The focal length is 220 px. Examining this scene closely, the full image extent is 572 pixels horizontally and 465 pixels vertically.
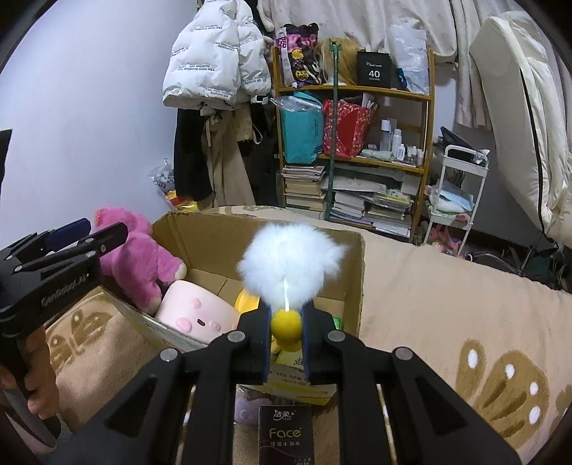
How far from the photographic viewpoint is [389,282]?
0.306m

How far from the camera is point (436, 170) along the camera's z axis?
2.572 feet

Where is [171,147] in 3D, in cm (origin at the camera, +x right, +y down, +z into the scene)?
(-64.2, -50.8, 105.7)

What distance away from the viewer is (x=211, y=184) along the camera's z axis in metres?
1.060

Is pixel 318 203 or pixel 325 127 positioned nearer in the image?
pixel 325 127

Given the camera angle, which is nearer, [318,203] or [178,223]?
[178,223]

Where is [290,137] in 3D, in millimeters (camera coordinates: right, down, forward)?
(23, -442, 914)

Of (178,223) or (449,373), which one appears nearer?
(449,373)

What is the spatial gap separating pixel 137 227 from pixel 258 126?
3.409ft

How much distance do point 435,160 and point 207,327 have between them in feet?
3.304

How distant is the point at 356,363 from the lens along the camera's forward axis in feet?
0.199

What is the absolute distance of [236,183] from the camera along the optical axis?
1086 mm

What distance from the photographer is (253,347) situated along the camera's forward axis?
0.075 metres

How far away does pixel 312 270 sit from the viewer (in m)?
0.100

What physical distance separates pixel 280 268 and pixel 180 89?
780 millimetres

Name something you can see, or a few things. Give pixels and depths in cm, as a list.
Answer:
- open brown cardboard box (200, 247): 29.6 cm
- white fluffy pom-pom toy (290, 265): 10.2 cm

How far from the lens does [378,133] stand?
920mm

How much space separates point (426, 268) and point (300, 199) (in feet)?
2.715
